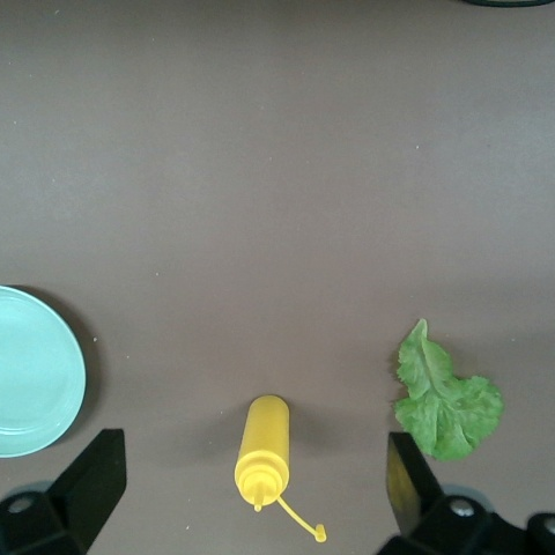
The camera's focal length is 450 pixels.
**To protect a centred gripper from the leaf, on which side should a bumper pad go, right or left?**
Right.

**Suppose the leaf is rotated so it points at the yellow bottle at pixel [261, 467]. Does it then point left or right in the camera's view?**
Left.

